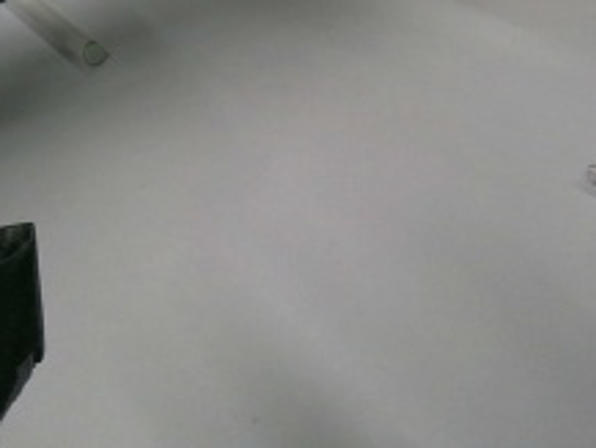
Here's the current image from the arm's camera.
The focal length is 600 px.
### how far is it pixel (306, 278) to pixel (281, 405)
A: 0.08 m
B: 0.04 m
B

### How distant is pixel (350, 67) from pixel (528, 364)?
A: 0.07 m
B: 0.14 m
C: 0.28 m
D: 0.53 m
B

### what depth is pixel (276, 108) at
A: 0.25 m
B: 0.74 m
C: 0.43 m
A

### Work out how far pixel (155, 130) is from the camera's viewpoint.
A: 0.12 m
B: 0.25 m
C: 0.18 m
B

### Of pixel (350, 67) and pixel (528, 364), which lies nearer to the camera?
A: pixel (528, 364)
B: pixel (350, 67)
A

